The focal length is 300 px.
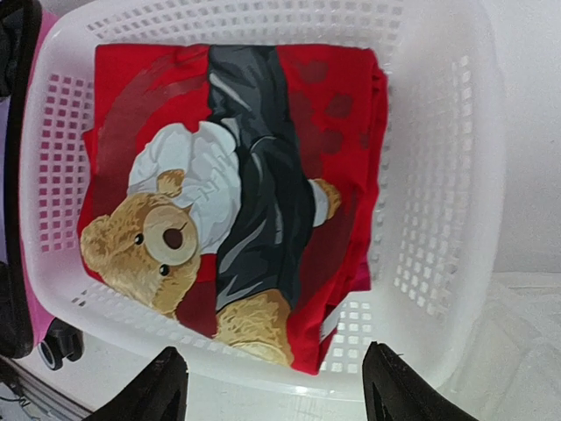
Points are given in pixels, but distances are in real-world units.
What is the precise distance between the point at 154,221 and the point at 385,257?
0.19 metres

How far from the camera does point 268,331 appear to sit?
6.54 inches

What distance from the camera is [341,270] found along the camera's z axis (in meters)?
0.17

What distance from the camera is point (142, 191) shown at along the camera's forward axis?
0.23 m

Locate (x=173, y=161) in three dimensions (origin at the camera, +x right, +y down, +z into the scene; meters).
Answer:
(-0.080, -0.039, 0.228)

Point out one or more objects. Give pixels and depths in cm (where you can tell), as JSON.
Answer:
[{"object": "dark grey band", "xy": [263, 219]}, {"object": "white plastic basket", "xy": [456, 176], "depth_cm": 15.4}, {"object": "folded red garment", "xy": [131, 96], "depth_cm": 22.5}]

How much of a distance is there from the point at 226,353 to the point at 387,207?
165mm

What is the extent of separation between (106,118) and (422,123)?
0.26 meters

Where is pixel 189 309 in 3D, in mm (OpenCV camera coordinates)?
(-57, 66, 190)

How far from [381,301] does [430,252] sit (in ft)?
0.24

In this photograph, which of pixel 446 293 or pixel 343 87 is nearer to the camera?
pixel 446 293

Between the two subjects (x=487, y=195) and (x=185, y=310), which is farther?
(x=185, y=310)

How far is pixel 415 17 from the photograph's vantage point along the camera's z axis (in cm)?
15.4

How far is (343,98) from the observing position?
17.9 centimetres

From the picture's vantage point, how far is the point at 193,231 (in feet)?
0.69

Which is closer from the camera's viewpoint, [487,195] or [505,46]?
[487,195]

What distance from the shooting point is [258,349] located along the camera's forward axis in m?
0.17

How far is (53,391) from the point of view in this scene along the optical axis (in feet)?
1.22
